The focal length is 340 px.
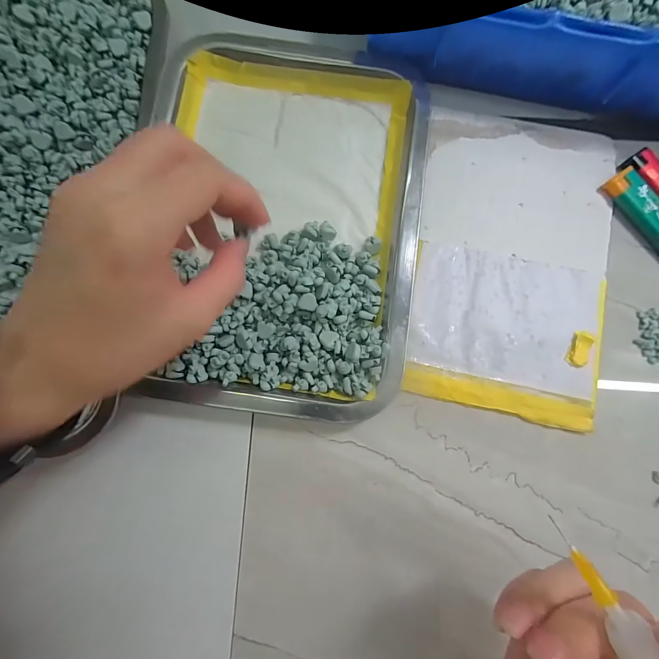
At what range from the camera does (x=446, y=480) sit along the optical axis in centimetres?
22.5

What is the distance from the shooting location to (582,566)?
12.2 cm

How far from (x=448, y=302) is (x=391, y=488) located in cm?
13.2

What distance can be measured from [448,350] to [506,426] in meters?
0.062

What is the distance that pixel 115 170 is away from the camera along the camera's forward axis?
12.0cm

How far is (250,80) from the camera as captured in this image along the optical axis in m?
0.262

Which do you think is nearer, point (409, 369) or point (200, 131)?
point (409, 369)

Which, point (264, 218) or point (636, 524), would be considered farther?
point (636, 524)

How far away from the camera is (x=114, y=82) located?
253mm

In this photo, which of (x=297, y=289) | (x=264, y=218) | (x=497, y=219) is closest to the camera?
(x=264, y=218)

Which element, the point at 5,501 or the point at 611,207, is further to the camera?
the point at 611,207

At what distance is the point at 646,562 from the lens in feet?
0.712

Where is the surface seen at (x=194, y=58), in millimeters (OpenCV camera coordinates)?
(-100, -200, 252)

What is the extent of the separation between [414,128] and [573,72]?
114 mm

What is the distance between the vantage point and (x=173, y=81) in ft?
0.817

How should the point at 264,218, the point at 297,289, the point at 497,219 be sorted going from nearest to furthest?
the point at 264,218
the point at 297,289
the point at 497,219

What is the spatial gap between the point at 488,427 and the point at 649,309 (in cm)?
14.2

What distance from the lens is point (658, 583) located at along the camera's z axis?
21.5cm

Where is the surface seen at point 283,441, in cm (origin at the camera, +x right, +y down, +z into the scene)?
(-3.2, 7.7, 23.5)

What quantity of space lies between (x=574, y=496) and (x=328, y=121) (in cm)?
31.8

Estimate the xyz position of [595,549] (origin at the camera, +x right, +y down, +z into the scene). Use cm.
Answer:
(17.1, 14.1, 21.8)

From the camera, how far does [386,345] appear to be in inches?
8.58

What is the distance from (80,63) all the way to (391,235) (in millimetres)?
265
